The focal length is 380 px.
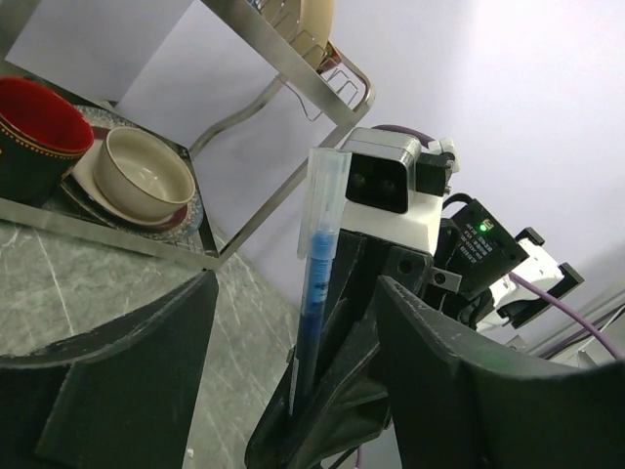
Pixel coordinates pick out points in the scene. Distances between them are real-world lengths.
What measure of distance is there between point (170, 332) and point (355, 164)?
5.49 inches

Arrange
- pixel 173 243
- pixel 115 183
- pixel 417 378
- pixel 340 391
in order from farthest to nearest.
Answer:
pixel 173 243, pixel 115 183, pixel 340 391, pixel 417 378

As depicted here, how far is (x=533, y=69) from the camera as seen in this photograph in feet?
2.216

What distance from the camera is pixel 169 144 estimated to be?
0.754 meters

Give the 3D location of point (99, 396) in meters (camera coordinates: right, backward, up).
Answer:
(-0.038, -0.067, -0.028)

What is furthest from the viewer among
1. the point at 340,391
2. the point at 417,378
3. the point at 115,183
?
the point at 115,183

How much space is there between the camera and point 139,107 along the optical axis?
0.880 metres

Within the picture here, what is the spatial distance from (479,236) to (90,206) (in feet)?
1.577

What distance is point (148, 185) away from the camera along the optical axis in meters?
0.609

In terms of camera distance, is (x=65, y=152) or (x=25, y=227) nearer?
(x=65, y=152)

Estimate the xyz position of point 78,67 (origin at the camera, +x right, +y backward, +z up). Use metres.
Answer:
(-0.460, -0.748, 0.335)

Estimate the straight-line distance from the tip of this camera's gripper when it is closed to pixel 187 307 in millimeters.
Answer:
47

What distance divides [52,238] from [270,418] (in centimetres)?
44.7

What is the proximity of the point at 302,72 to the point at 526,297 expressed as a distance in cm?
38.0

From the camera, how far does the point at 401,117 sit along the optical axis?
74.6 centimetres

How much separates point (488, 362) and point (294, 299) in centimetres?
81.4

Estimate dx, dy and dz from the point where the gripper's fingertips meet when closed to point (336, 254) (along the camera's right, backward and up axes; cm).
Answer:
(2.0, -5.9, 0.8)

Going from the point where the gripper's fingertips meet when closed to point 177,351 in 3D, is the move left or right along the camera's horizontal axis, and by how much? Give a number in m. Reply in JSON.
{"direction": "left", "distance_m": 0.032}

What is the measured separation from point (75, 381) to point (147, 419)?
0.033 metres

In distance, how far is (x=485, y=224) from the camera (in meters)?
0.258

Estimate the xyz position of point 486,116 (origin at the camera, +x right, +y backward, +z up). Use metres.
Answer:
(0.328, -0.710, 0.225)

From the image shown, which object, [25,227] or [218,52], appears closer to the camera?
[25,227]

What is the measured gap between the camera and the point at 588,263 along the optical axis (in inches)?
28.37

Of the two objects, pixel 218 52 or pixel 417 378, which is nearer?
pixel 417 378

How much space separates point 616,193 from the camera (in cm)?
68.8

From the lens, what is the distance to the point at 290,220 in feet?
2.767

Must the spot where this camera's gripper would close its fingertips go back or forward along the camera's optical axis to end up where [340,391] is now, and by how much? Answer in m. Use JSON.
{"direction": "forward", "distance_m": 0.020}
